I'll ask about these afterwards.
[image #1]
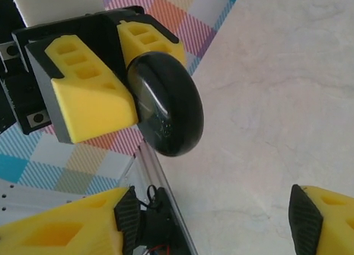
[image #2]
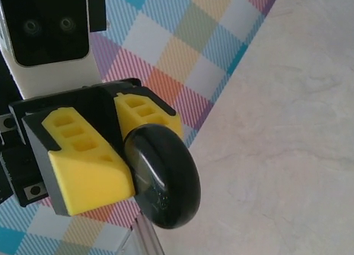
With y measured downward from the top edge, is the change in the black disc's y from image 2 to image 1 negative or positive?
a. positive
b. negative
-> b. negative
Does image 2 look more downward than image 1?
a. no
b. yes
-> a. no
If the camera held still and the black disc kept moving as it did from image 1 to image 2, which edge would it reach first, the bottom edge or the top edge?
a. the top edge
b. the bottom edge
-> b. the bottom edge
